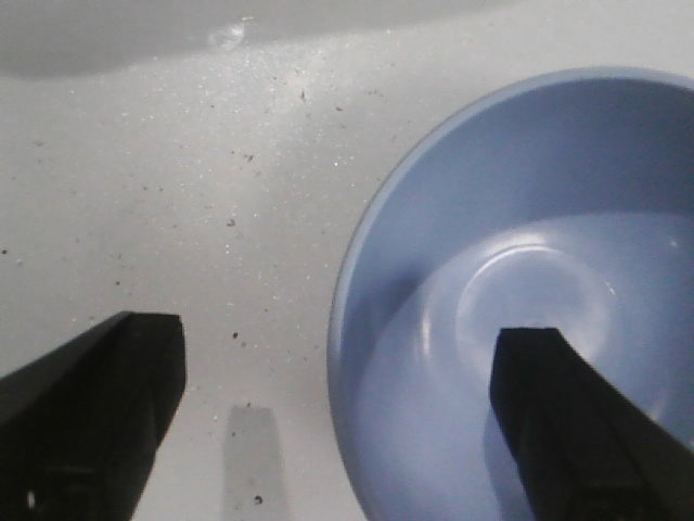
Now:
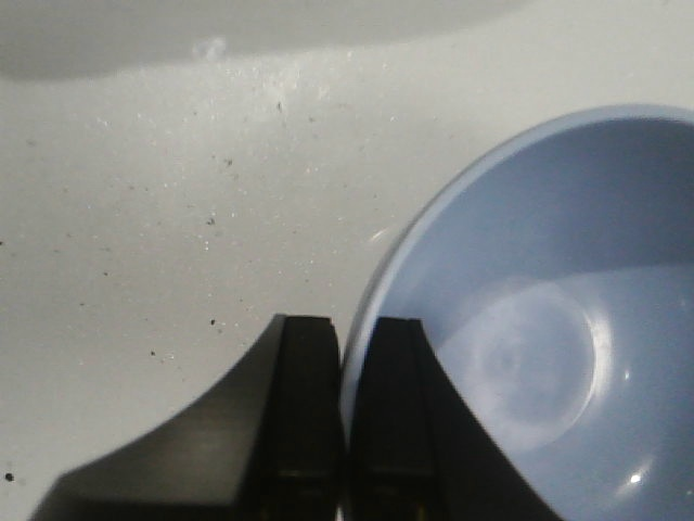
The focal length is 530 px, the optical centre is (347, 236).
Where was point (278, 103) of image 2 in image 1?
[301, 93]
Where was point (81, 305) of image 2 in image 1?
[91, 318]
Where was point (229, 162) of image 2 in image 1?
[250, 158]
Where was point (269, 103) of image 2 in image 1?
[292, 93]
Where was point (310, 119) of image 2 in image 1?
[337, 109]
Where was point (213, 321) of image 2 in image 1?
[235, 335]
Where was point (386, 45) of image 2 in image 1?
[418, 26]
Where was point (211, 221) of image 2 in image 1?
[232, 223]
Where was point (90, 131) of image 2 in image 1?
[100, 130]
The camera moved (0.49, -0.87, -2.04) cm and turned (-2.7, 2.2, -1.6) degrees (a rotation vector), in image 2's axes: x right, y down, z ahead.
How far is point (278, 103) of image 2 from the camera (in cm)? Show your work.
In image 1: (301, 93)
Lens distortion: small
Corrected for the turn = (301, 93) rotated by (2.7, -2.2, 1.6) degrees = (284, 64)
Parallax in y = 64 - 103 = -39 px
Pixels from centre = 64 - 236 = -172 px
Depth = (focal length * move down - pixels from centre * move ahead) / parallax = (530 * (-0.87) - (-172) * (-2.04)) / (-39) = (-461.1 - 350.88) / (-39) = -811.98 / (-39) = 20.8 cm
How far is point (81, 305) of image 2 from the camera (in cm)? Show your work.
In image 1: (91, 318)
Lens distortion: small
Corrected for the turn = (91, 318) rotated by (2.7, -2.2, 1.6) degrees = (65, 286)
Parallax in y = 286 - 305 = -19 px
Pixels from centre = 286 - 236 = 50 px
Depth = (focal length * move down - pixels from centre * move ahead) / parallax = (530 * (-0.87) - 50 * (-2.04)) / (-19) = (-461.1 - (-102)) / (-19) = -359.1 / (-19) = 18.9 cm
